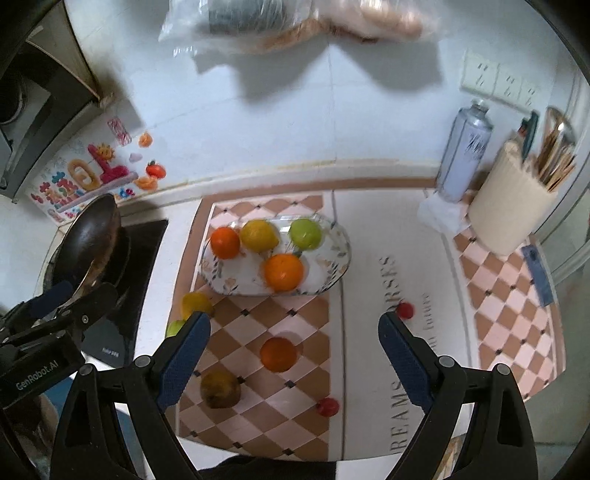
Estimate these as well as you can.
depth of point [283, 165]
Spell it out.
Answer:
Fifty centimetres
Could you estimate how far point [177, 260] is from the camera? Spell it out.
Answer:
Forty-seven centimetres
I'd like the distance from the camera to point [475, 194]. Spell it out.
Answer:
Forty-four centimetres
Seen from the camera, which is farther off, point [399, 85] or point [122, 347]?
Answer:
Point [122, 347]
